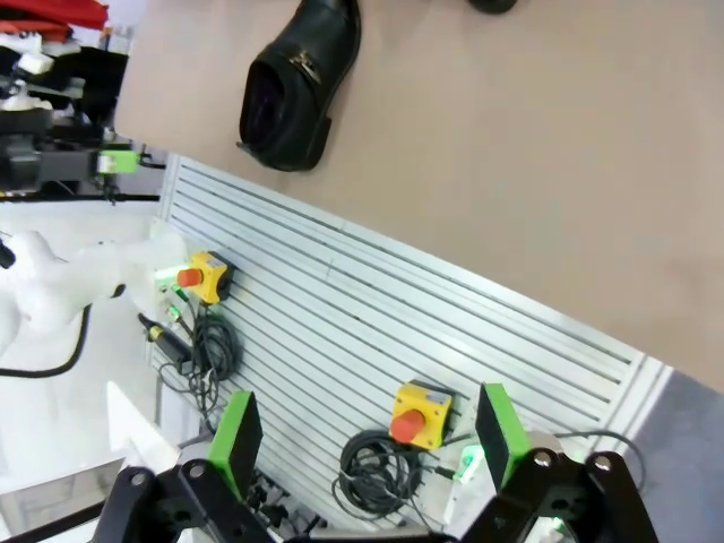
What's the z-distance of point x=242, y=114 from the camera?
The depth is 17.3 inches.
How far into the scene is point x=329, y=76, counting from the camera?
Depth: 16.6 inches.
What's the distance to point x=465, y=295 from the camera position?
It's 22.0 inches away.
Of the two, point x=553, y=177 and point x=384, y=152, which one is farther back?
Looks like point x=384, y=152.
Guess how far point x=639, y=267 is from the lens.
I'd say 12.7 inches.
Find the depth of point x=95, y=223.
66.2 inches.
